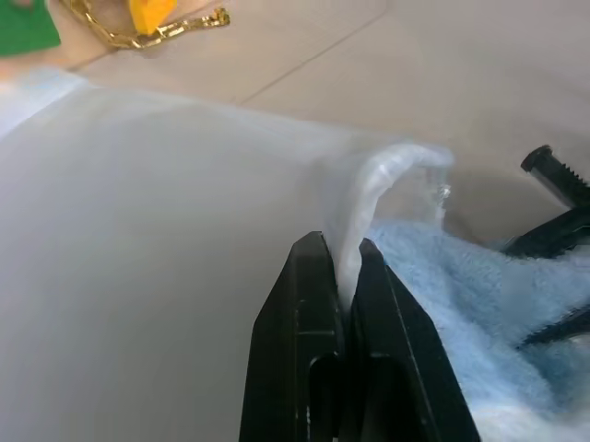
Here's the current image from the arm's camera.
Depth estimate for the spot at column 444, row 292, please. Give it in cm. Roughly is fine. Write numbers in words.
ten centimetres

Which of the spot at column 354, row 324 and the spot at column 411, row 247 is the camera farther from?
the spot at column 411, row 247

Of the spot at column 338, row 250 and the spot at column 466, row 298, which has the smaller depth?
the spot at column 338, row 250

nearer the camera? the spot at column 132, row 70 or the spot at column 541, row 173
the spot at column 541, row 173

